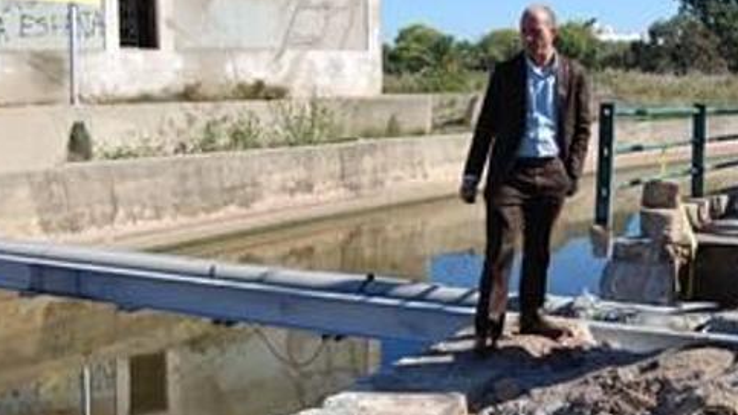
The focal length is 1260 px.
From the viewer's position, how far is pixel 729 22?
199ft

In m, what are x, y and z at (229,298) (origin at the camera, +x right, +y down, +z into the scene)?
(-0.97, 0.63, 8.85)

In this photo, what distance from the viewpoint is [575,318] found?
6924 mm

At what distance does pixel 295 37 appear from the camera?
82.4ft

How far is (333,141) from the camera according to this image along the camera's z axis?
888 inches

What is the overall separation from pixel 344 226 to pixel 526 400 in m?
14.9

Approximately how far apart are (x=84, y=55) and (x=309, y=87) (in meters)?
5.04

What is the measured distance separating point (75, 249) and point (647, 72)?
4309 cm

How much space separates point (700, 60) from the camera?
53145 millimetres

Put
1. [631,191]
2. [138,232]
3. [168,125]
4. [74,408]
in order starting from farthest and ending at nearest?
[631,191] → [168,125] → [138,232] → [74,408]

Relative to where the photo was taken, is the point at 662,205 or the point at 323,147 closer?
the point at 662,205

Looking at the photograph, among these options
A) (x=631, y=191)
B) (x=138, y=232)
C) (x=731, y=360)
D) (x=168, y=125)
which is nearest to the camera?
(x=731, y=360)

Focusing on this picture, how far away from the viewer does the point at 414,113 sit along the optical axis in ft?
82.5

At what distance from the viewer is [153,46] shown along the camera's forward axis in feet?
76.0

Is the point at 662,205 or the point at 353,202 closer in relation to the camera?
the point at 662,205

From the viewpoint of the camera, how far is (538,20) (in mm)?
5883

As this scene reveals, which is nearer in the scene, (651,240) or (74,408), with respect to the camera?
(651,240)

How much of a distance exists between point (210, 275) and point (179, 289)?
24 cm

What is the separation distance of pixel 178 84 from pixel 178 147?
11.7 ft

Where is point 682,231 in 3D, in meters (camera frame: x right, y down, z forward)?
(2.20, 0.17, 8.73)

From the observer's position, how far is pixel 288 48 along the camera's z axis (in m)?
25.0

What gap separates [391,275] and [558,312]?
9.72 meters

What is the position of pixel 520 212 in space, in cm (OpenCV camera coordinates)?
(74, 3, 610)
